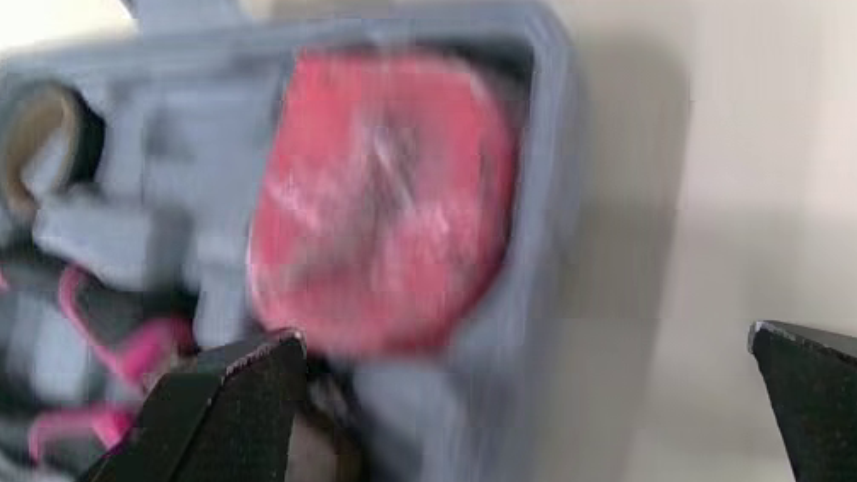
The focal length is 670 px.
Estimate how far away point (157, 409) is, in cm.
7.0
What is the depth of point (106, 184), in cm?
19.0
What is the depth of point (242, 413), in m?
0.078
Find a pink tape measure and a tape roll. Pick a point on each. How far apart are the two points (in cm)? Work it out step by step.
Pink tape measure: pixel (379, 206), depth ~ 12.3 cm
Tape roll: pixel (41, 140), depth ~ 20.9 cm
Offset across the image ~ 12.2 cm
Depth offset = 20.9 - 12.3 = 8.6 cm
Straight-line distance = sqrt(offset across the image**2 + depth offset**2) = sqrt(12.2**2 + 8.6**2) = 14.9 cm
